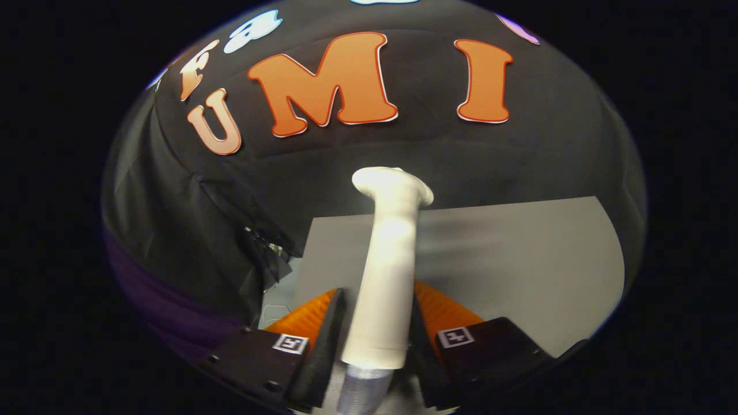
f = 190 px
Question: How far off is the grey counter seen at (518, 259) from whoever took this picture?
(A) 76 mm (B) 166 mm (C) 16 mm (D) 35 mm
Answer: (B) 166 mm

Question: Pixel (300, 240) is it farther from camera than pixel (332, 308)?
(A) Yes (B) No
Answer: (A) Yes

Question: Is pixel (357, 266) nearer than 500 mm to the camera or not?
(A) No (B) Yes
Answer: (B) Yes

Question: Is pixel (518, 185) nearer the camera than pixel (471, 284), or is it the reverse?
(A) pixel (471, 284) (B) pixel (518, 185)
Answer: (A) pixel (471, 284)

Question: Under 460 mm from the camera, pixel (292, 166)?
(A) No (B) Yes
Answer: (A) No

